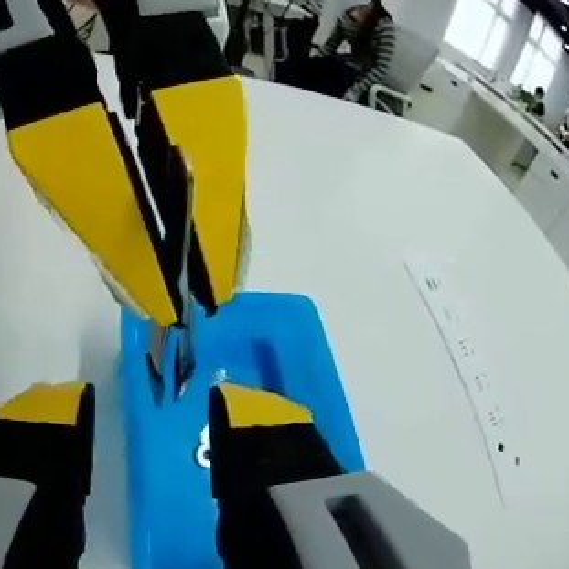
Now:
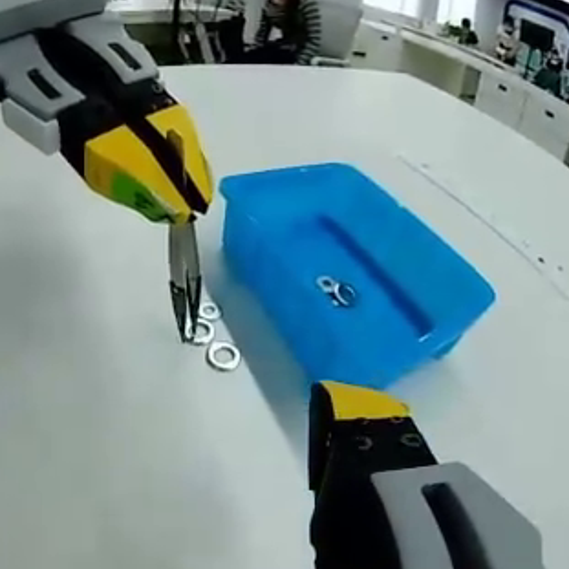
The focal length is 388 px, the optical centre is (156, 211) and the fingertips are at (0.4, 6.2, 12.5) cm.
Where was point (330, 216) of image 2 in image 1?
[270, 342]
